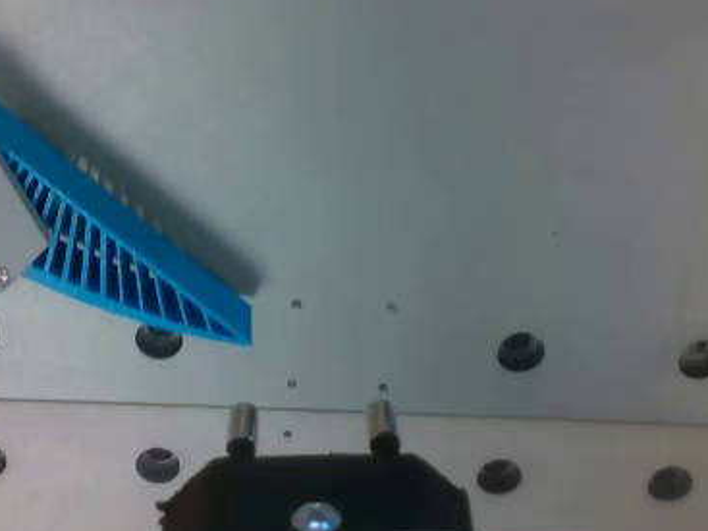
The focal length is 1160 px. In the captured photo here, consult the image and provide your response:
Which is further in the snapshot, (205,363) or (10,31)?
(205,363)

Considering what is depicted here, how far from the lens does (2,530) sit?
485 millimetres

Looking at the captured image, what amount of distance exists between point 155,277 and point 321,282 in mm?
66

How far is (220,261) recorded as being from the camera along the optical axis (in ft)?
1.412

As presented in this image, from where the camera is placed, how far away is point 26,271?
38.8 centimetres

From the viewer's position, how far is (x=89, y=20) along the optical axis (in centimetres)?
38.4

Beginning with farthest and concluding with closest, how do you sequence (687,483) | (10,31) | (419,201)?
(687,483) → (419,201) → (10,31)

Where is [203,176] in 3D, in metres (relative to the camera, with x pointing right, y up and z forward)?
(-0.054, 0.032, 0.413)

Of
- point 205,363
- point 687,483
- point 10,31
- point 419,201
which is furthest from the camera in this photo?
point 687,483

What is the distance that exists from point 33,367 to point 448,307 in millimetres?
162

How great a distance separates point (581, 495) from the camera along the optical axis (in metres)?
0.494

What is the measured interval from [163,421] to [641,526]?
20.7 cm

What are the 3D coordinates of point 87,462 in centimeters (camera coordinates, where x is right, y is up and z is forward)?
(-10.8, -8.0, 47.1)

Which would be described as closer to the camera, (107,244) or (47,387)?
(107,244)

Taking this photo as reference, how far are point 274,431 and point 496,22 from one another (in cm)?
18.4

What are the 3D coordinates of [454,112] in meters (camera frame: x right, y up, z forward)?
(0.035, 0.053, 0.409)

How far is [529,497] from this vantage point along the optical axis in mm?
493

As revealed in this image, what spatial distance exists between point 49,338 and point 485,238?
0.169m

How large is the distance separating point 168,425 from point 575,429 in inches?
6.44

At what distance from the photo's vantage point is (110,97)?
0.397m

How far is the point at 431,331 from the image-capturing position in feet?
1.479

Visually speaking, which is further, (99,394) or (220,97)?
(99,394)

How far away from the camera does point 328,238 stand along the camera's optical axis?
0.429 metres
